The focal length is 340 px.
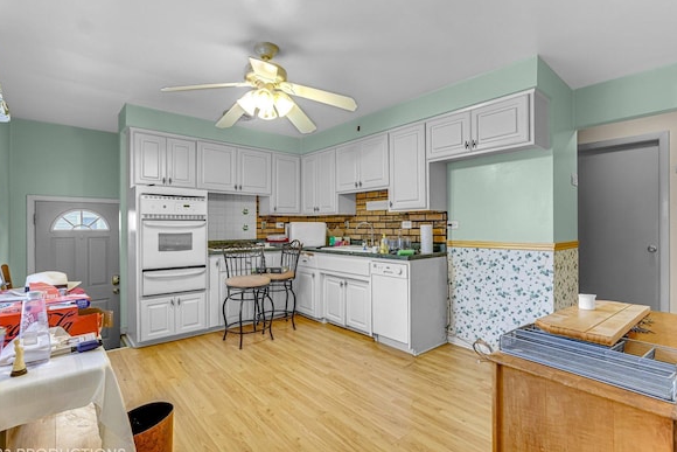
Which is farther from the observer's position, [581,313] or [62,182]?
[62,182]

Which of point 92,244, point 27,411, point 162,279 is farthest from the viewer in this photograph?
point 92,244

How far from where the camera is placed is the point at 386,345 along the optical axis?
3.48 m

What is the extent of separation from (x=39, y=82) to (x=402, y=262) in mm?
3618

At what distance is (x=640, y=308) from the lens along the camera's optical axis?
1277mm

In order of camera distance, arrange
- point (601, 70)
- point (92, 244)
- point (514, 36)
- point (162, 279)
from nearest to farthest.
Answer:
point (514, 36)
point (601, 70)
point (162, 279)
point (92, 244)

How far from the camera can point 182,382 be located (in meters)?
2.76

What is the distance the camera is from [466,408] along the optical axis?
232 cm

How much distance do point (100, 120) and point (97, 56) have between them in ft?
5.99

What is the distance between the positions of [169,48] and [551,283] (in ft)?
11.3

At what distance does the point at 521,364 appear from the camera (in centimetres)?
102

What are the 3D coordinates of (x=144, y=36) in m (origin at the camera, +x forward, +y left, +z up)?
(2.28, 1.30, 1.27)

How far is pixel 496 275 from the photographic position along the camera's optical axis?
3149 millimetres

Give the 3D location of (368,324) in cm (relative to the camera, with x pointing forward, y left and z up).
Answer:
(363, -32, -104)

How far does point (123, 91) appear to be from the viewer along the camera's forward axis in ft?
10.6

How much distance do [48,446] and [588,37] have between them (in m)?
4.24

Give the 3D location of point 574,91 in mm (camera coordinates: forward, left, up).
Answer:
(3079, -2188, 1243)

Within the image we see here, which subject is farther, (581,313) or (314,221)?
(314,221)

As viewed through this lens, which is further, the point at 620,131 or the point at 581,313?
the point at 620,131

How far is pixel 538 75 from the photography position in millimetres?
2551

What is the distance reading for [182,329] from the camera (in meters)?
3.77

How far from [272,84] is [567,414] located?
2250 millimetres

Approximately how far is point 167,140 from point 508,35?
3.42 meters
